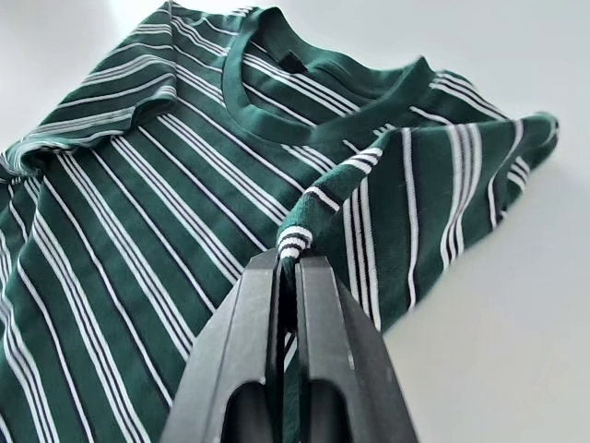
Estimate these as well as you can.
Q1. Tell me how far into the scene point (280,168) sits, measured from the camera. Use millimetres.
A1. Around 166 millimetres.

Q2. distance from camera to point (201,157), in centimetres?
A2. Around 18.5 centimetres.

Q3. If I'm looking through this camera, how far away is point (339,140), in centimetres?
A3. Around 16.3 centimetres.

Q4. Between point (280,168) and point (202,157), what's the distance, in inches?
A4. Around 2.2 inches.

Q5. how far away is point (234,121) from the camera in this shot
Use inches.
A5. Around 7.5 inches.

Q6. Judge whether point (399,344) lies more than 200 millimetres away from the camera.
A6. No.

